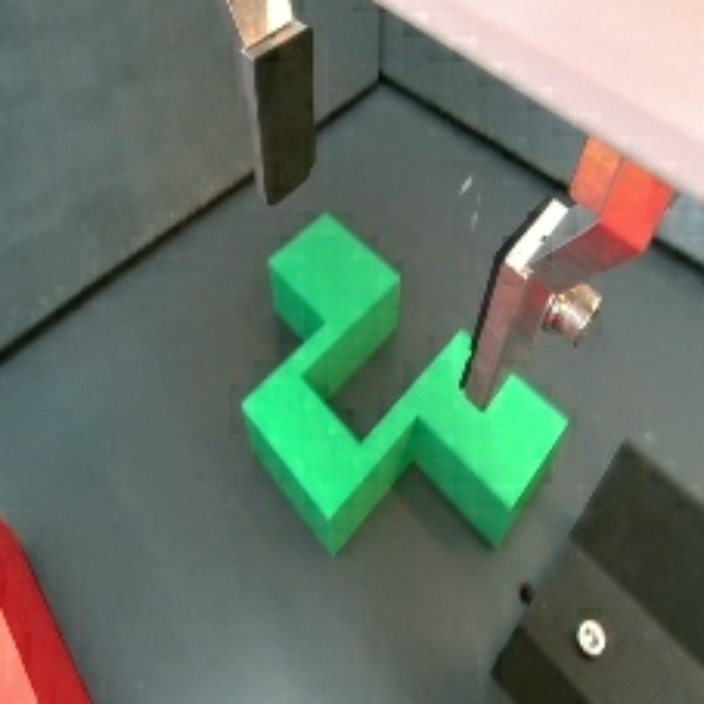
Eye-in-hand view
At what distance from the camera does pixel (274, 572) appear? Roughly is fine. Close to 22 centimetres.
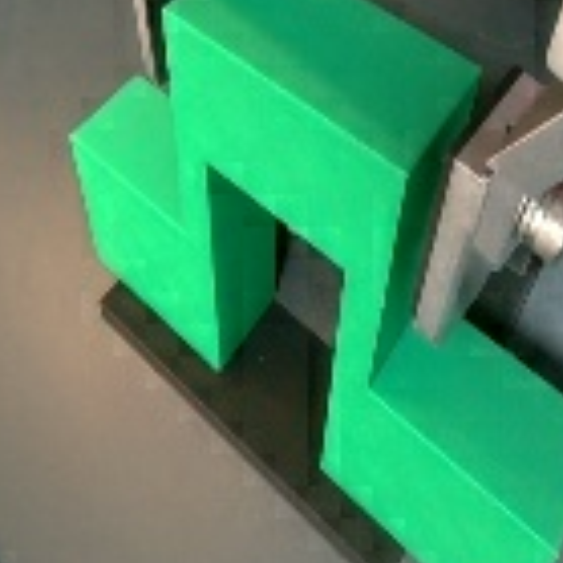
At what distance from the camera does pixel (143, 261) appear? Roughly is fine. Close to 21 centimetres.
